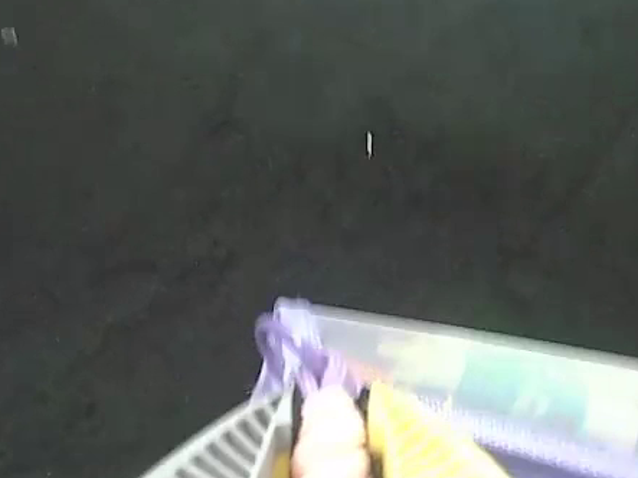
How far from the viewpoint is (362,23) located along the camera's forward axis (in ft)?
1.117

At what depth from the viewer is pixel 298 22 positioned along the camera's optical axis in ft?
1.106

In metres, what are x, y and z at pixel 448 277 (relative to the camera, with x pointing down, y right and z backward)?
(0.017, 0.058, -0.292)

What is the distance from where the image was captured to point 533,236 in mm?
304

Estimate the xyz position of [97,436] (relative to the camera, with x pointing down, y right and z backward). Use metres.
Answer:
(0.076, -0.085, -0.255)

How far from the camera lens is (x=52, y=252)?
28.0 cm

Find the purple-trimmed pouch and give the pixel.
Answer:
[575, 415]

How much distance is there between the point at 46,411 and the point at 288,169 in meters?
0.142

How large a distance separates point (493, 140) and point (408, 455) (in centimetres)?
24.2

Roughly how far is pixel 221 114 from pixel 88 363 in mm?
127

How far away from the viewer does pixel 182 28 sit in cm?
32.9

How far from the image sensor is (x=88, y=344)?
0.267m

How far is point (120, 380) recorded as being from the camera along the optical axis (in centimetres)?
26.4

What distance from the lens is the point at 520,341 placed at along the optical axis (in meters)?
0.286

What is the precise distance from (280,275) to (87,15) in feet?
0.539
